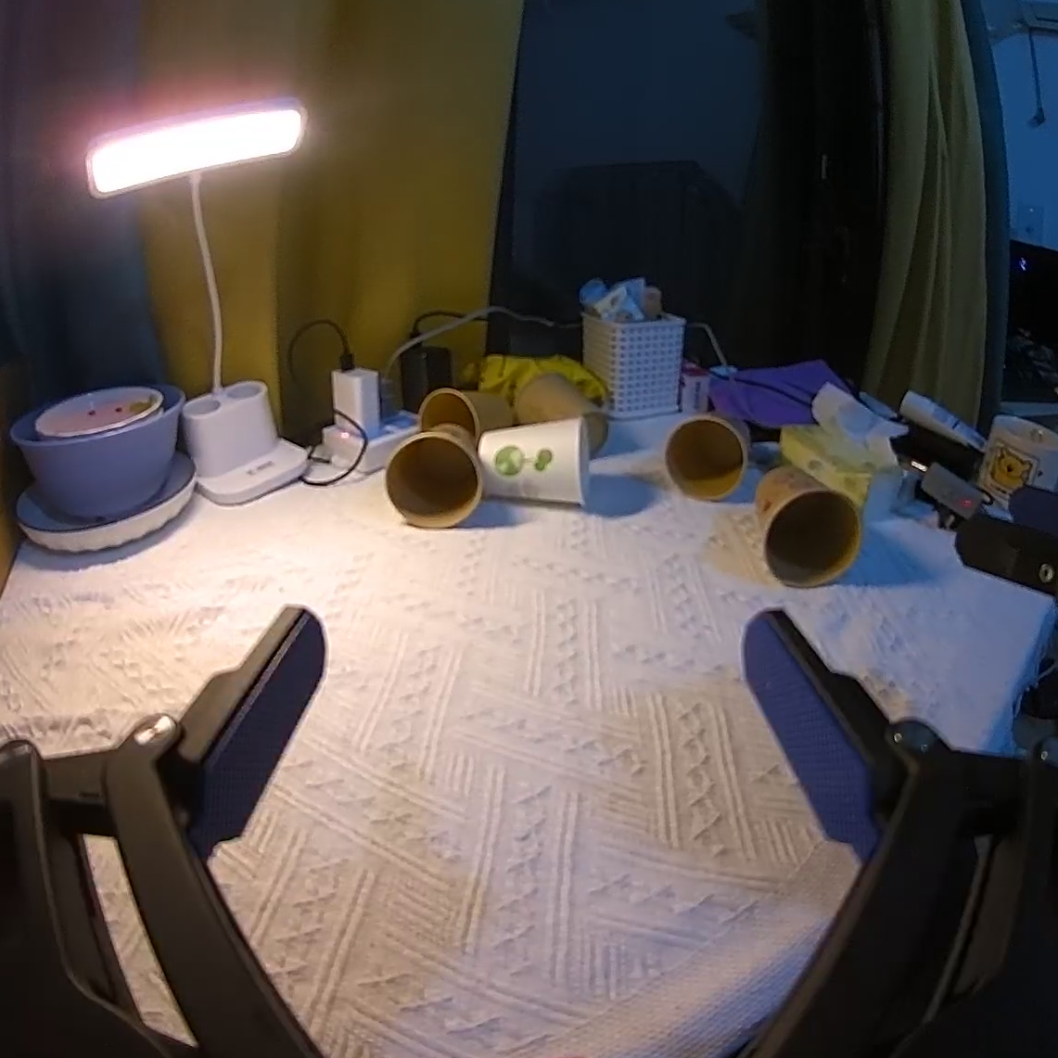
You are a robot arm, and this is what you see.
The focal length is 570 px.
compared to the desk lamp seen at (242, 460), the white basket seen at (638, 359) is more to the right in this shot.
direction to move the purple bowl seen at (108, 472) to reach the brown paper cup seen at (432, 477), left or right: right
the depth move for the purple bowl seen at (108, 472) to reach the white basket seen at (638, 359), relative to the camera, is farther
